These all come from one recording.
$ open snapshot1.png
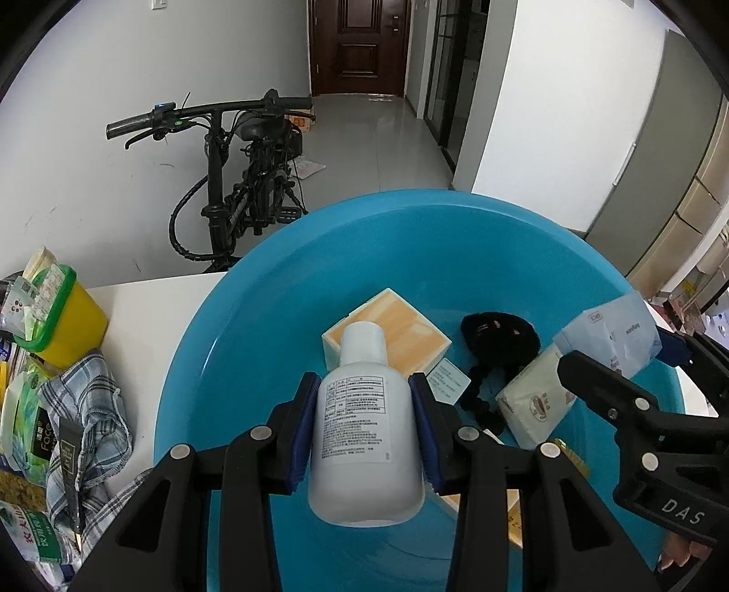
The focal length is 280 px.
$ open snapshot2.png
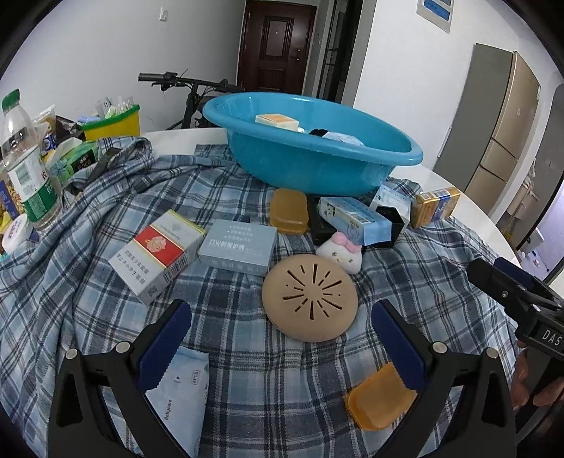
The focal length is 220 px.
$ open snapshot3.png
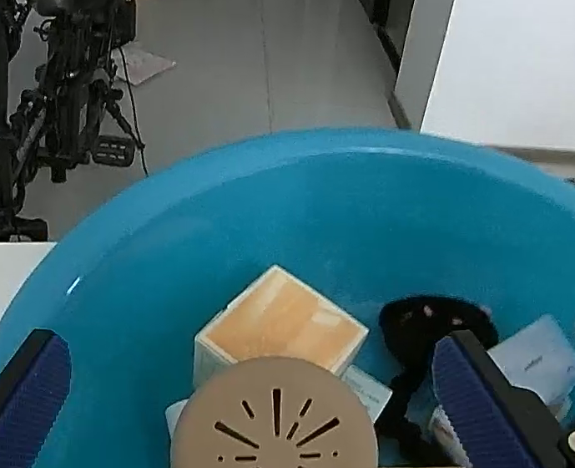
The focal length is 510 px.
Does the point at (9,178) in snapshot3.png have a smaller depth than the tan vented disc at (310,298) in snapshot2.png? No
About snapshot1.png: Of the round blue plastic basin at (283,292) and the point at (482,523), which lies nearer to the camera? point at (482,523)
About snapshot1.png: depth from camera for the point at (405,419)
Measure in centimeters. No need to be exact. 9
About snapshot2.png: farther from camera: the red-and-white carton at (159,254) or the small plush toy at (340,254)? small plush toy
